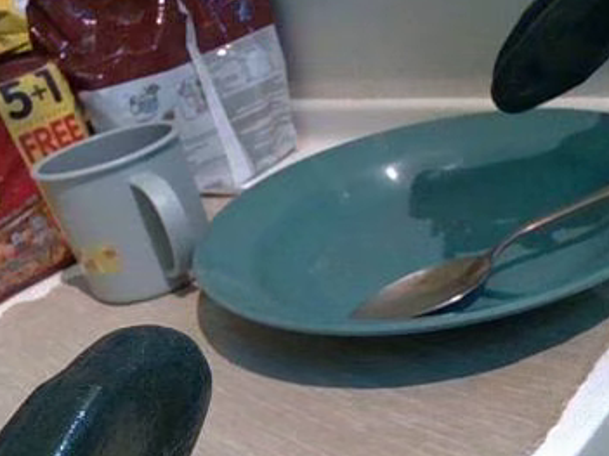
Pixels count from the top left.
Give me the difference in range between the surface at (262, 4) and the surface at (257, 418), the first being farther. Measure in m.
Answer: 0.272 m farther.
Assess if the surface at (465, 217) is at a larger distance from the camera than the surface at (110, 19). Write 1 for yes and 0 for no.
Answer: 0
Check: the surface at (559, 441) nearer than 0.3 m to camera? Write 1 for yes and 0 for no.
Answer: 1
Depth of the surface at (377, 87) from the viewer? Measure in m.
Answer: Roughly 0.520 m from the viewpoint.
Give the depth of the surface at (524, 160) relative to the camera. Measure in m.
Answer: I'd say 0.380 m.
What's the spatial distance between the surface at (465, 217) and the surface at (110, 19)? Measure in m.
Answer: Around 0.269 m.
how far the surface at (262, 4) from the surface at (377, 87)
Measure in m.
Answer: 0.103 m or so.
